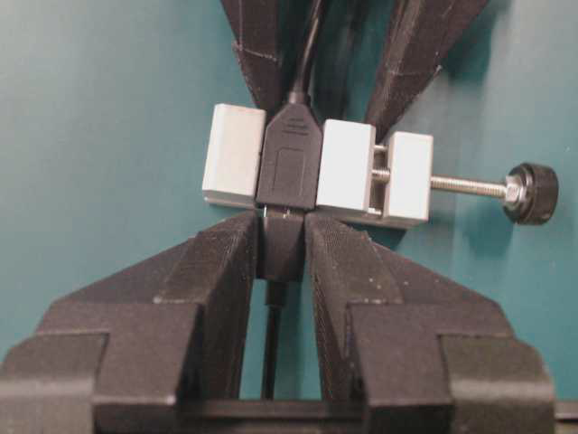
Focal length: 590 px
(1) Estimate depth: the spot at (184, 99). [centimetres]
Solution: 18.3
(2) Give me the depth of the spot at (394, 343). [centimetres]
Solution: 7.9
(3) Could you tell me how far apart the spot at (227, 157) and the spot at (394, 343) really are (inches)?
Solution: 3.5
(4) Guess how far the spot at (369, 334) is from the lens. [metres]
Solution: 0.081
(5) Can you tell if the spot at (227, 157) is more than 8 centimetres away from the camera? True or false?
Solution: true
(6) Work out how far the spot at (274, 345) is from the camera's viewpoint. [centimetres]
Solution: 17.4
